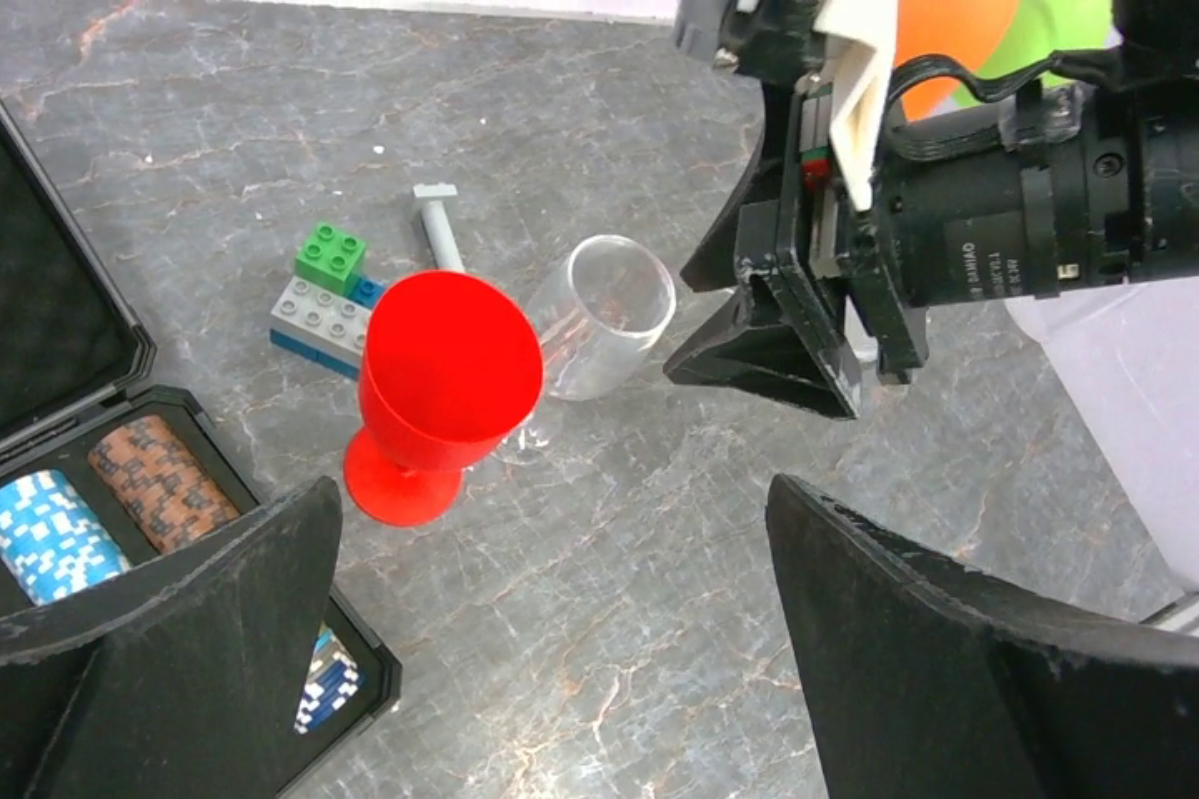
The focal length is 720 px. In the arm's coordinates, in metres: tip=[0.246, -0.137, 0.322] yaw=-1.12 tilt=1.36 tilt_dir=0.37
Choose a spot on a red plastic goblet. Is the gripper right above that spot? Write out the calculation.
Red plastic goblet: pixel (450, 365)
Going straight down, the gripper lands at: (393, 651)
Offset right in the image ≈ 0.009 m
Offset up in the image ≈ 0.137 m
Image right, in the arm's axes = (cos(yaw), sin(yaw)) = (cos(-1.12), sin(-1.12)) = (0.436, -0.900)
Image up, in the arm's axes = (-sin(yaw), cos(yaw)) = (0.900, 0.436)
Move = offset right × image right + offset up × image up = 0.009 × (0.436, -0.900) + 0.137 × (0.900, 0.436) = (0.127, 0.052) m
Target = tip + move = (0.246, -0.137) + (0.127, 0.052) = (0.373, -0.085) m
Distance to move = √(0.127² + 0.052²) = 0.137 m
Lined up (within 0.02 m)? 0.137 ≥ 0.02, so no
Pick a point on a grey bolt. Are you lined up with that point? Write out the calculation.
Grey bolt: pixel (435, 192)
Going straight down, the gripper lands at: (393, 651)
Offset right in the image ≈ 0.002 m
Offset up in the image ≈ 0.316 m
Image right, in the arm's axes = (cos(yaw), sin(yaw)) = (cos(-1.12), sin(-1.12)) = (0.436, -0.900)
Image up, in the arm's axes = (-sin(yaw), cos(yaw)) = (0.900, 0.436)
Move = offset right × image right + offset up × image up = 0.002 × (0.436, -0.900) + 0.316 × (0.900, 0.436) = (0.285, 0.136) m
Target = tip + move = (0.246, -0.137) + (0.285, 0.136) = (0.531, -0.001) m
Distance to move = √(0.285² + 0.136²) = 0.316 m
Lined up (within 0.02 m)? 0.316 ≥ 0.02, so no
